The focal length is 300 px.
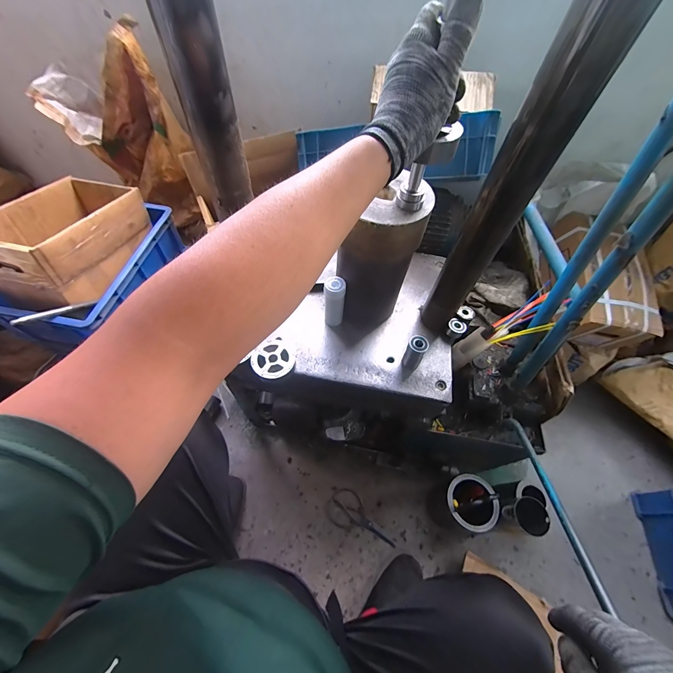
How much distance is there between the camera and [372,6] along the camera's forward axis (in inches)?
27.48

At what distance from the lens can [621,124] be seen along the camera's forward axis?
0.782 m

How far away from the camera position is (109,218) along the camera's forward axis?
0.695 meters

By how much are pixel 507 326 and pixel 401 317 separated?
213 millimetres

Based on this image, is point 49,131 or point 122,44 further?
point 49,131

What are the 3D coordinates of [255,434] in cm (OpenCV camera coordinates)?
(-25.2, 30.7, 93.2)

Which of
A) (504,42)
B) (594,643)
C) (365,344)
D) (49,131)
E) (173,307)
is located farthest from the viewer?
(49,131)

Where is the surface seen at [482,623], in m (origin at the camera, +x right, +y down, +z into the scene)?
(0.171, 0.337, 0.350)

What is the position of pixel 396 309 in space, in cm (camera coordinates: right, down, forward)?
(13.2, -6.0, 65.3)

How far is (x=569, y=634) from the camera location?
0.939ft

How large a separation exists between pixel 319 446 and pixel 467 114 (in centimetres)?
90.1

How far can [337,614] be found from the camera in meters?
0.465

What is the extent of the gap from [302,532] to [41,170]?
1.590 meters

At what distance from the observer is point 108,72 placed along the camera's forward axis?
0.745 metres

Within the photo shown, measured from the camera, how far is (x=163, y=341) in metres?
0.191

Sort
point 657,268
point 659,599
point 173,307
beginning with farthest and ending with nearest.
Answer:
point 657,268
point 659,599
point 173,307

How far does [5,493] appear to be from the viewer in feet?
0.470

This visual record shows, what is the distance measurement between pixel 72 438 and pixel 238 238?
0.511 ft

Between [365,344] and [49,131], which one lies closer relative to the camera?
[365,344]

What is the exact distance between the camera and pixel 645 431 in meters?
1.014

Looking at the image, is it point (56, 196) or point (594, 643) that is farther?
point (56, 196)

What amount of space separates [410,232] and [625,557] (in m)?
1.121

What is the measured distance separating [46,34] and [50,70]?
4.51 inches
